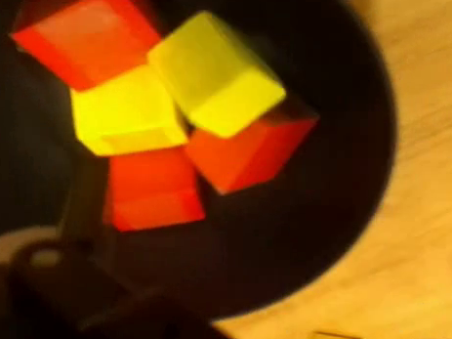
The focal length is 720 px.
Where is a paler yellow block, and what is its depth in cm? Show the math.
Pixel: (216, 75)
Edge pixels: (178, 29), (251, 123)
Apparent size = √((251 − 178)² + (123 − 29)²) = 119 px
Physical size ≈ 4.4 cm
Depth = focal length × physical size ÷ apparent size = 720 × 4.4 ÷ 119 = 26.6 cm
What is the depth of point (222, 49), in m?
0.26
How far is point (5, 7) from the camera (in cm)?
26.2
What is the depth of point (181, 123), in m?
0.28
